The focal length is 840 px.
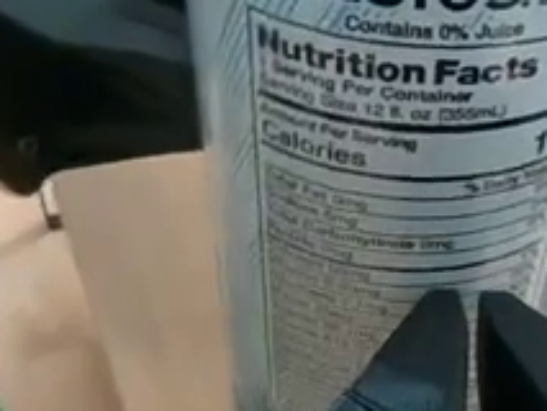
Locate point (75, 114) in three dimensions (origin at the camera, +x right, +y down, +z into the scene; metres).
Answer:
(-0.039, -0.019, 0.178)

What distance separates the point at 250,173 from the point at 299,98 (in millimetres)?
17

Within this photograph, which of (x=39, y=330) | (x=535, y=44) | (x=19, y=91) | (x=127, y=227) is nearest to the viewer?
(x=535, y=44)

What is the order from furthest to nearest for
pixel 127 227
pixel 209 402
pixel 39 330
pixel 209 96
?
1. pixel 39 330
2. pixel 127 227
3. pixel 209 402
4. pixel 209 96

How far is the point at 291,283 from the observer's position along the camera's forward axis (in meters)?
0.12

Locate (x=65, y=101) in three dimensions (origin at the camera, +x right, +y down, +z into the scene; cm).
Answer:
(-4.1, -2.1, 17.5)

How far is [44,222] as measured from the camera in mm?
481

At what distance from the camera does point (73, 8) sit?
0.16 meters

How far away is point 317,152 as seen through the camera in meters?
0.10

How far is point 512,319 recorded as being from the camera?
0.303 feet

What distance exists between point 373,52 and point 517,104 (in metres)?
0.02

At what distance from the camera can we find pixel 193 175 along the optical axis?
282 mm

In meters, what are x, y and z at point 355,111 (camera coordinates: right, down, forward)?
(0.009, -0.011, 0.094)

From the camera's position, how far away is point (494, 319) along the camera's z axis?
0.306ft

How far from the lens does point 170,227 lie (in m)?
0.27

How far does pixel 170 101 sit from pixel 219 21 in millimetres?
69

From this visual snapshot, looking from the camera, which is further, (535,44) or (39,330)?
(39,330)

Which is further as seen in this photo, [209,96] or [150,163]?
[150,163]

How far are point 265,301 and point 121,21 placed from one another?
0.215 ft

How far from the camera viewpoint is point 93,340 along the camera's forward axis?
41.9 cm

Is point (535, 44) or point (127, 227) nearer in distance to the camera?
point (535, 44)

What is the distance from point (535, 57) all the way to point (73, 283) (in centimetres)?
38.6
